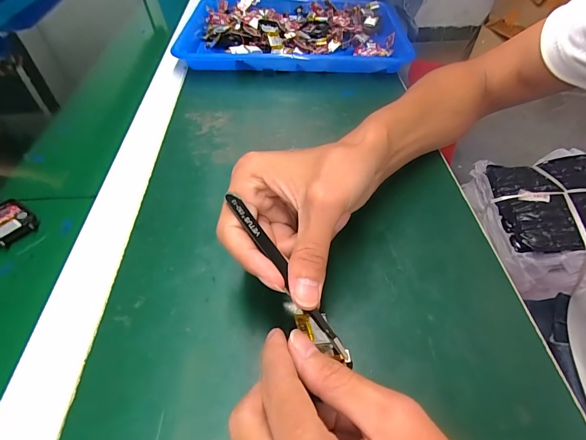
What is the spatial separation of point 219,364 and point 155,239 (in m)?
0.12

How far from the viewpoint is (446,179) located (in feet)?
1.06

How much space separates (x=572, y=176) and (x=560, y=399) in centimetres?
71.6

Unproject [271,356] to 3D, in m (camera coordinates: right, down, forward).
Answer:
(-0.010, 0.067, 0.163)

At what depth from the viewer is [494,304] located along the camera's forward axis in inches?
9.10

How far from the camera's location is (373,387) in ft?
0.50

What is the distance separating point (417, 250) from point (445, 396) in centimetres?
10.9

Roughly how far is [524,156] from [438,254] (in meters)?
1.63

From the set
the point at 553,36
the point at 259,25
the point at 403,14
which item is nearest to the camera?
the point at 553,36

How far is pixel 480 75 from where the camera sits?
34.3cm

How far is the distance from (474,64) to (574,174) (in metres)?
0.56

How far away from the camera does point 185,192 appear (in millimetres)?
313

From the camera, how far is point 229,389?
204 millimetres

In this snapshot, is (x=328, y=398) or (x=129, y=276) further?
(x=129, y=276)

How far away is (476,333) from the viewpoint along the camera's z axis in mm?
219

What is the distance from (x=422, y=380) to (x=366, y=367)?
3.4cm

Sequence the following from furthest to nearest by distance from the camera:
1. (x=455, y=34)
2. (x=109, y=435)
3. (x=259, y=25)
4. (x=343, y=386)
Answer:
(x=455, y=34) > (x=259, y=25) > (x=109, y=435) > (x=343, y=386)

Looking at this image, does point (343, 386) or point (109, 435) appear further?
point (109, 435)

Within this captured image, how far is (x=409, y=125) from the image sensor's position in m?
0.28

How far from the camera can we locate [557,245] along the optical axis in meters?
0.61

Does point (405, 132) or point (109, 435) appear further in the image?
point (405, 132)

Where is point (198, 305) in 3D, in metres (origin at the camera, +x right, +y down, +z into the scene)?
(-0.066, 0.061, 0.240)

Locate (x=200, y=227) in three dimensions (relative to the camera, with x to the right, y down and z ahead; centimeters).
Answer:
(-7.8, 0.7, 28.7)
